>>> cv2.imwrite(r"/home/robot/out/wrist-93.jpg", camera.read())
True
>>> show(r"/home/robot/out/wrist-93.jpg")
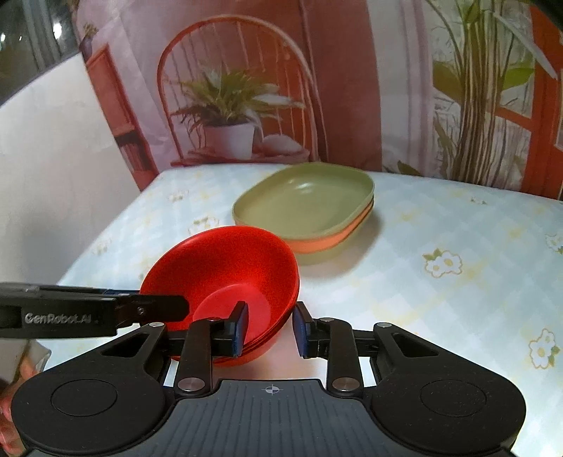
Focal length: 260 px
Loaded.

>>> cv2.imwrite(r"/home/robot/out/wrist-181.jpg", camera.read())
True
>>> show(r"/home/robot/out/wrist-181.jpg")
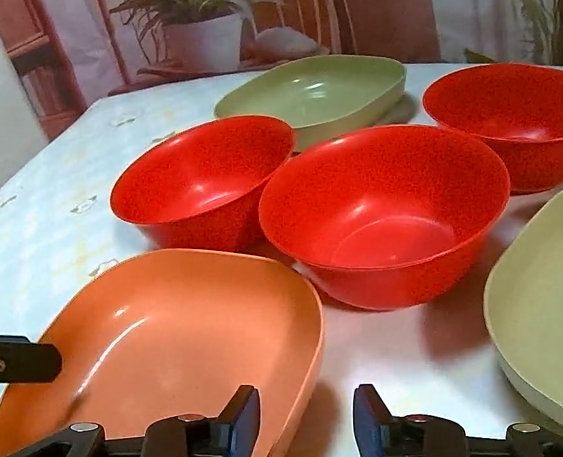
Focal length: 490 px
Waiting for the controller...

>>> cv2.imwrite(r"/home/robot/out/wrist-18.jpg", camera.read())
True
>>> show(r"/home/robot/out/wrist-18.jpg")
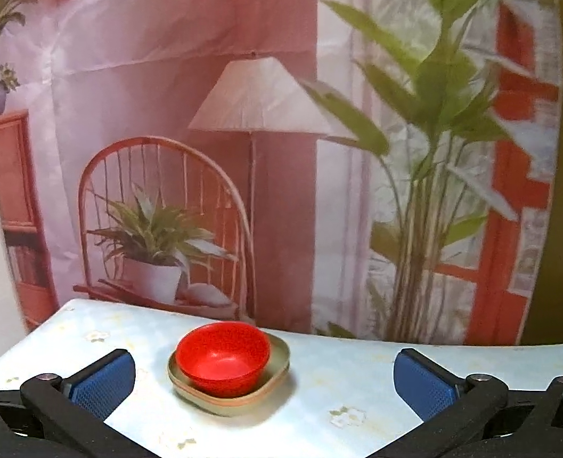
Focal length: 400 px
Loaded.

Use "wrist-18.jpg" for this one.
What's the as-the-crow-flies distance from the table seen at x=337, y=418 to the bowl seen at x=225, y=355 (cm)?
Roughly 17.4 centimetres in a straight line.
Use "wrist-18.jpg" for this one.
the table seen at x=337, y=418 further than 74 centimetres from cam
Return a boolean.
False
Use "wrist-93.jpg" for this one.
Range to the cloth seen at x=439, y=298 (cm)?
Somewhere near 20.7 centimetres.
